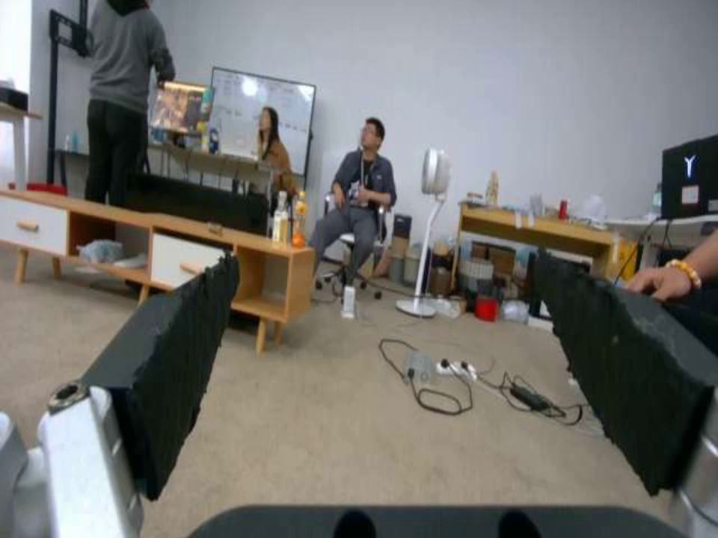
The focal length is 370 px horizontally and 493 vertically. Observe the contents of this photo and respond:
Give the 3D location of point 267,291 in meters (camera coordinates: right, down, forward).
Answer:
(-0.499, 0.096, 1.929)

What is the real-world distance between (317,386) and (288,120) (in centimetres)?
351.0

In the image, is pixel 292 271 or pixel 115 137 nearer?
pixel 292 271

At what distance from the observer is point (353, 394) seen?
4.984 feet

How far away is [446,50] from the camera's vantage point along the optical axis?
424.5 cm

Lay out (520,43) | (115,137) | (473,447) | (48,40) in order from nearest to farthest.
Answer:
(473,447) → (115,137) → (48,40) → (520,43)

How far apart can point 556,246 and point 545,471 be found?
2.697 meters

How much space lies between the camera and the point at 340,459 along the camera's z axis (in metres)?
1.114

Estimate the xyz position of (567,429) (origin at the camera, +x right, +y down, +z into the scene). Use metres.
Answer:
(0.893, 0.528, 1.574)

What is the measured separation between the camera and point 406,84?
4.352 meters

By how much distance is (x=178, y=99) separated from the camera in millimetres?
3078

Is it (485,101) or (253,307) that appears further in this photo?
(485,101)

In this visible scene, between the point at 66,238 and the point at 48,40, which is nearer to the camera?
the point at 66,238

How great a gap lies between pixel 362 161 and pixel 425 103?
1557 mm

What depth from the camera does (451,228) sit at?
4.371 meters

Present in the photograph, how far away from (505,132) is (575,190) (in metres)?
0.913

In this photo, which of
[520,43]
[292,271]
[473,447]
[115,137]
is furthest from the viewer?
[520,43]

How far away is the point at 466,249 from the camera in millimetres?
3865

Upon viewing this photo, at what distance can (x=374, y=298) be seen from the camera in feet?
10.346

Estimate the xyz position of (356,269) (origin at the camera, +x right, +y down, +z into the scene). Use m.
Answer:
(-0.041, 0.009, 2.930)

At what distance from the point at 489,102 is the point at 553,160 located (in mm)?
864

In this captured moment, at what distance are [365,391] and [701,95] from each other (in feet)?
14.952

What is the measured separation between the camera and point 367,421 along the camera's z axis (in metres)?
1.347
